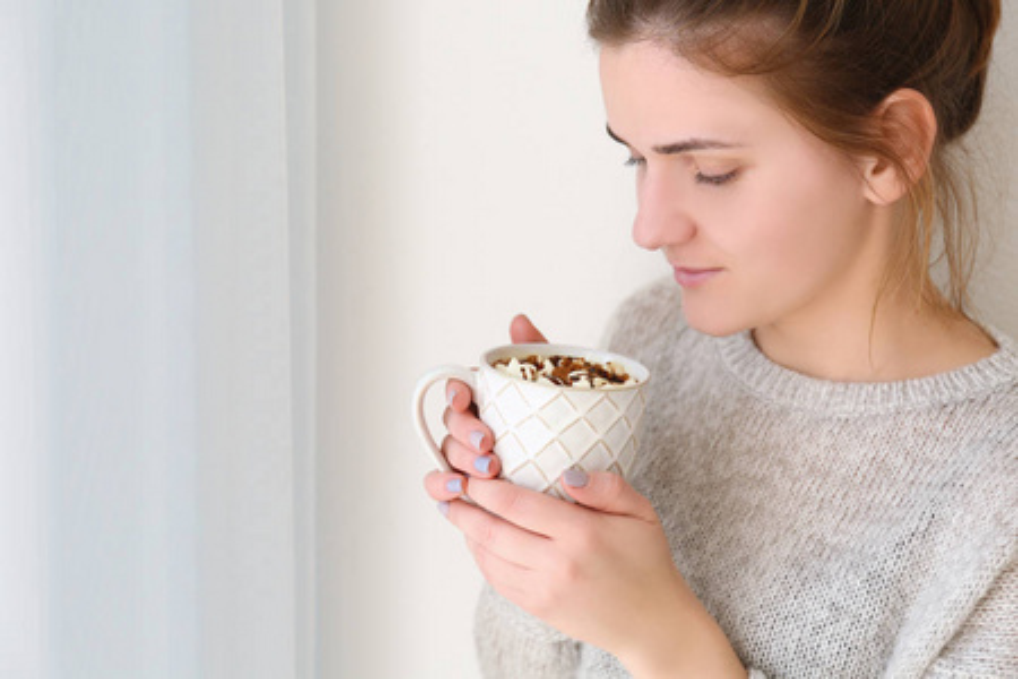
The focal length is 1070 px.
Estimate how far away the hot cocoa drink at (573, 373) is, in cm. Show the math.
Opposite edges: (492, 366), (635, 378)
Actual size ~ 10.8 cm
Apparent size = sqrt((635 - 492)**2 + (378 - 366)**2) = 144 px
Depth = focal length * actual size / apparent size = 1070 * 10.8 / 144 = 80.2 cm
